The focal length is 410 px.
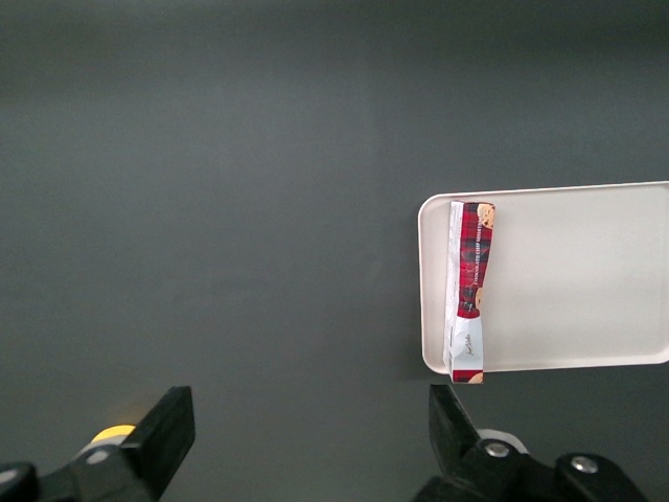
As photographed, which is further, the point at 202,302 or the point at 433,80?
the point at 202,302

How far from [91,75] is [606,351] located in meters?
0.812

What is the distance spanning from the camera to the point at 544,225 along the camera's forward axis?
0.554m

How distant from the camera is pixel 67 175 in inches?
22.29

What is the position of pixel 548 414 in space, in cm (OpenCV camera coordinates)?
(31.0, 23.2, 59.1)

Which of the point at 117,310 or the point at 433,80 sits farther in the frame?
the point at 117,310

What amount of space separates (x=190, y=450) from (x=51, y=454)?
221mm

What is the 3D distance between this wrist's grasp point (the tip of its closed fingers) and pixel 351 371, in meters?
0.446

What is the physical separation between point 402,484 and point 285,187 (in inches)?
18.82

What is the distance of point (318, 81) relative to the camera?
535mm

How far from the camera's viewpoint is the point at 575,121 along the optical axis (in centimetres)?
52.8

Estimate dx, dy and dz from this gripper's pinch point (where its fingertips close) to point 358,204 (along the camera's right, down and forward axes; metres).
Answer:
(0.040, -0.124, 0.393)

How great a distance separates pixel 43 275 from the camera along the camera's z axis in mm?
590

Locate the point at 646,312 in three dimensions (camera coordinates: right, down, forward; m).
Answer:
(0.433, 0.078, 0.564)

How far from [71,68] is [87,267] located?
273 mm

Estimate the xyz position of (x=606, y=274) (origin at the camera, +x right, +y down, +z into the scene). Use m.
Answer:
(0.374, 0.025, 0.559)

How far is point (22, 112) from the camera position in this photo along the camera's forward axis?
0.555 meters

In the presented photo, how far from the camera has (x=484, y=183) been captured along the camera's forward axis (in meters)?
0.546

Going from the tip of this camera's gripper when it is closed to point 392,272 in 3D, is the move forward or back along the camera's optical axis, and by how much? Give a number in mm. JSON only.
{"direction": "forward", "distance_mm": 406}

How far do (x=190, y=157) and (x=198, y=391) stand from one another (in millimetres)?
344

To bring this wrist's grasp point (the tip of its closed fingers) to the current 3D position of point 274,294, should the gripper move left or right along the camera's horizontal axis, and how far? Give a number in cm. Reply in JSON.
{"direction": "left", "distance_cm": 7.8}

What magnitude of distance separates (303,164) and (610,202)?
16.50 inches

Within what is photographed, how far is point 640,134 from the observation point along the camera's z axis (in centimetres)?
52.8

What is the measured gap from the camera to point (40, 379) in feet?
2.016
